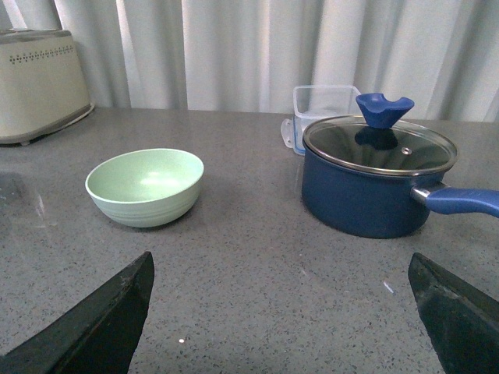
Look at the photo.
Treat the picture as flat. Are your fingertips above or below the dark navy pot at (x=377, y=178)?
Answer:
below
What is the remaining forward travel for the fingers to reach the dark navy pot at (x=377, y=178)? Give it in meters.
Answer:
about 0.196 m
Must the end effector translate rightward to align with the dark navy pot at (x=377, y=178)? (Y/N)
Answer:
Y
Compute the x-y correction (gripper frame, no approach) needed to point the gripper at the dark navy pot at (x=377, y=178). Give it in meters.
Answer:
0.118 m right and 0.074 m down
